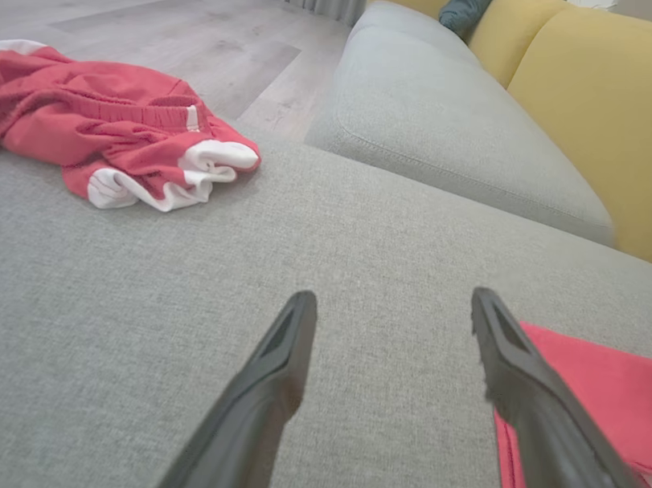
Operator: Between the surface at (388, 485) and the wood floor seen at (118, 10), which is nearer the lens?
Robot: surface at (388, 485)
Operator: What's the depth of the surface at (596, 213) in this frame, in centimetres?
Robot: 63.1
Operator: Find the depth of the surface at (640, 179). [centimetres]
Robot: 65.7
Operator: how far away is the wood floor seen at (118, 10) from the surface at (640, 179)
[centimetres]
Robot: 210.0
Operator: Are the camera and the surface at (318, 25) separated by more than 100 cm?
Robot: yes
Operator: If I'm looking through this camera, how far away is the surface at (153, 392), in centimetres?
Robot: 17.6
